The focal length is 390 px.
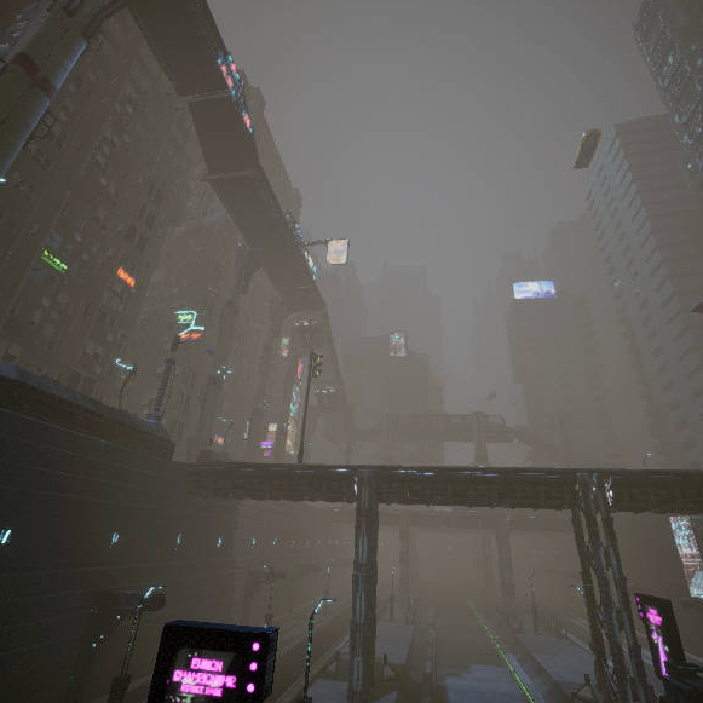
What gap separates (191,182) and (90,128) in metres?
25.8

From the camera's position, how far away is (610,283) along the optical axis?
76.6 metres

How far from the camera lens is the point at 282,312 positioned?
55.1 metres

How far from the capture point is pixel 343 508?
57734 mm

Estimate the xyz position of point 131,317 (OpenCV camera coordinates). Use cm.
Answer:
(-2141, -329, 3828)

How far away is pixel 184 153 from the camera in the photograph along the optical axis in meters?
47.8

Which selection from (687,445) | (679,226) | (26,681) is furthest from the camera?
(679,226)

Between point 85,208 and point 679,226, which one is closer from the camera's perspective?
point 85,208

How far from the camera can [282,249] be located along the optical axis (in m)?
45.9

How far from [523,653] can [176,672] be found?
124 ft

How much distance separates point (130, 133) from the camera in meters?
37.0

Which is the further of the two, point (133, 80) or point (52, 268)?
point (133, 80)

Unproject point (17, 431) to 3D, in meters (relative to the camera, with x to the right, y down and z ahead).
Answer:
(-13.93, 3.34, 16.49)

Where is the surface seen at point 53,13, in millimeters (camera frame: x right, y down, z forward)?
(-17853, -20276, 23874)

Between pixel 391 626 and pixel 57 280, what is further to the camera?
pixel 391 626

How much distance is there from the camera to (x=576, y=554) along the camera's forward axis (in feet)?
200

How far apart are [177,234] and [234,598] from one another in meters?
44.6

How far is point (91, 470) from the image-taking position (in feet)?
65.8

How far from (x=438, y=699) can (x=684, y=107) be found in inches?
2973

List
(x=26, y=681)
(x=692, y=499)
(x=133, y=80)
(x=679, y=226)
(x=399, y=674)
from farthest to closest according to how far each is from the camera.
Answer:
(x=679, y=226) → (x=133, y=80) → (x=399, y=674) → (x=692, y=499) → (x=26, y=681)

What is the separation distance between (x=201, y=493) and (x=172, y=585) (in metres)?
5.80

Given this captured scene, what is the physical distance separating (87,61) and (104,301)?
21.4m

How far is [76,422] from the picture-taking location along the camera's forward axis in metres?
20.0
